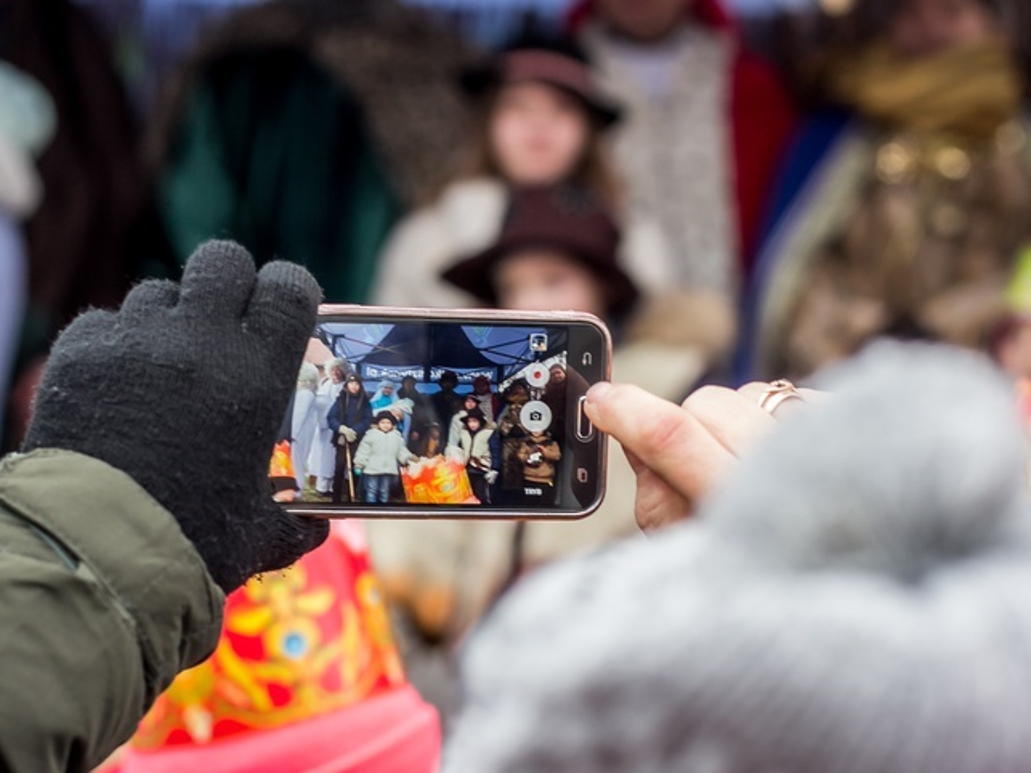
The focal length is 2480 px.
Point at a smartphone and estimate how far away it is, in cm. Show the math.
Position in the image: (446, 414)
Edge pixels: (283, 427), (606, 379)
Apparent span = sqrt((606 - 283)^2 + (427 - 379)^2) = 327 px
Physical span ≈ 12.9 cm
Depth = focal length * physical span / apparent span = 2480 * 12.9 / 327 = 97.8 cm
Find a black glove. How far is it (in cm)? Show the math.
Position in the image: (193, 400)
Edge pixels: (167, 281), (231, 589)
Apparent span = sqrt((231 - 167)^2 + (589 - 281)^2) = 315 px
Physical span ≈ 10.9 cm
Depth = focal length * physical span / apparent span = 2480 * 10.9 / 315 = 85.8 cm
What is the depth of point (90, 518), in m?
0.828
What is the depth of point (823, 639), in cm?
66.8
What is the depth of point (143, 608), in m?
0.828
